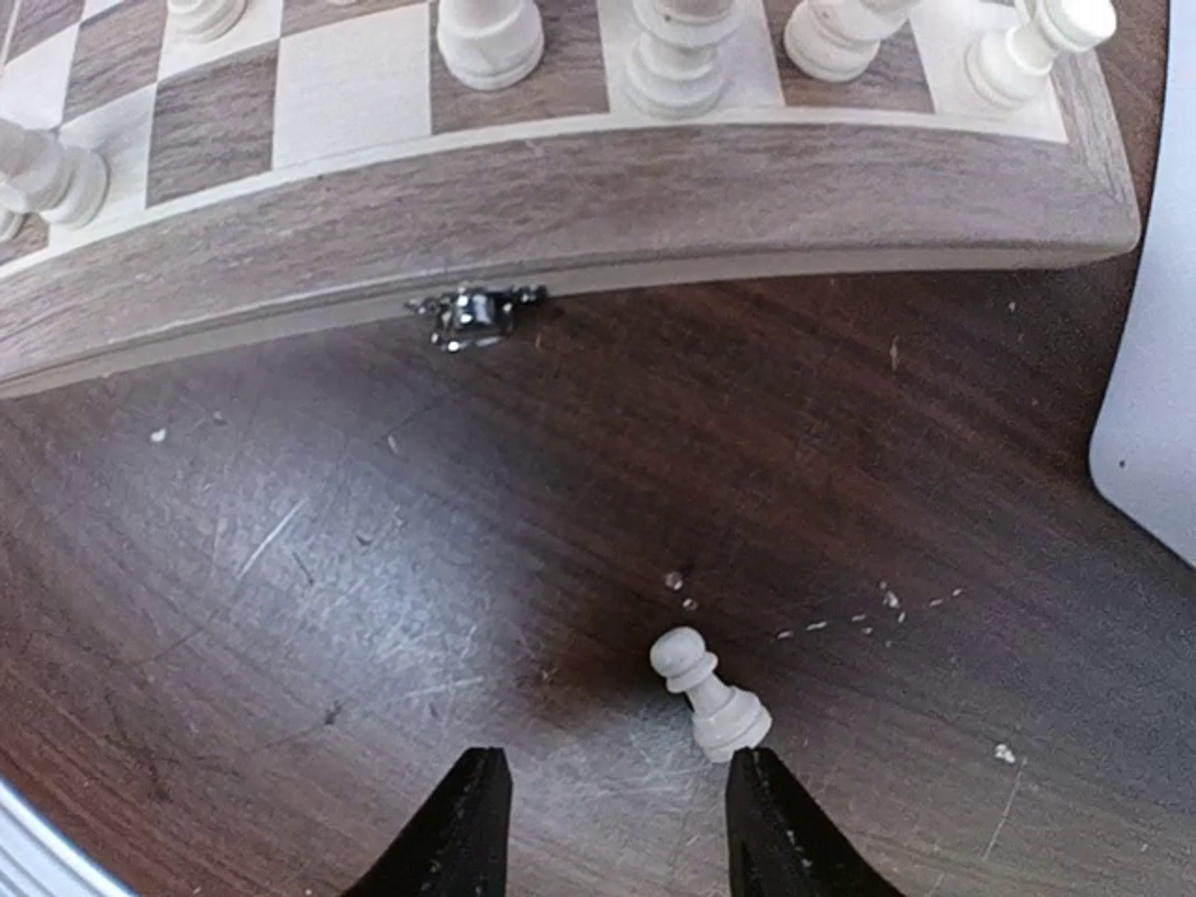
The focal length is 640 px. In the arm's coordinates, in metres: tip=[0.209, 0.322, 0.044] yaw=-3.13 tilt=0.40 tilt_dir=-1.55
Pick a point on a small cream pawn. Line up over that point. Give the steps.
Small cream pawn: at (832, 36)
Going straight down, the gripper lands at: (617, 700)
Gap right in the image ≈ 0.037 m
Gap up in the image ≈ 0.120 m
Image right, in the arm's axes = (cos(yaw), sin(yaw)) = (cos(-3.13), sin(-3.13)) = (-1.000, -0.012)
Image up, in the arm's axes = (-sin(yaw), cos(yaw)) = (0.012, -1.000)
Move = gap right × image right + gap up × image up = 0.037 × (-1.000, -0.012) + 0.120 × (0.012, -1.000) = (-0.036, -0.120) m
Goal = tip + move = (0.209, 0.322) + (-0.036, -0.120) = (0.173, 0.202) m
Length of the move = √((-0.036)² + (-0.120)²) = 0.125 m
Lined up to begin with (within 0.02 m)? 0.125 ≥ 0.02, so no
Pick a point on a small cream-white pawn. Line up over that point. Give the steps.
Small cream-white pawn: at (733, 720)
Going straight down, the gripper lands at: (617, 700)
Gap right in the image ≈ 0.024 m
Gap up in the image ≈ -0.004 m
Image right, in the arm's axes = (cos(yaw), sin(yaw)) = (cos(-3.13), sin(-3.13)) = (-1.000, -0.012)
Image up, in the arm's axes = (-sin(yaw), cos(yaw)) = (0.012, -1.000)
Move = gap right × image right + gap up × image up = 0.024 × (-1.000, -0.012) + (-0.004) × (0.012, -1.000) = (-0.024, 0.004) m
Goal = tip + move = (0.209, 0.322) + (-0.024, 0.004) = (0.185, 0.326) m
Length of the move = √((-0.024)² + 0.004²) = 0.024 m
Lined up to begin with (within 0.02 m)? 0.024 ≥ 0.02, so no
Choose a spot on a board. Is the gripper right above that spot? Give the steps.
Board: at (309, 176)
Going straight down, the gripper lands at: (617, 700)
Gap right in the image ≈ -0.052 m
Gap up in the image ≈ 0.103 m
Image right, in the arm's axes = (cos(yaw), sin(yaw)) = (cos(-3.13), sin(-3.13)) = (-1.000, -0.012)
Image up, in the arm's axes = (-sin(yaw), cos(yaw)) = (0.012, -1.000)
Move = gap right × image right + gap up × image up = -0.052 × (-1.000, -0.012) + 0.103 × (0.012, -1.000) = (0.053, -0.102) m
Goal = tip + move = (0.209, 0.322) + (0.053, -0.102) = (0.262, 0.220) m
Length of the move = √(0.053² + (-0.102)²) = 0.115 m
Lined up (within 0.02 m)? 0.115 ≥ 0.02, so no
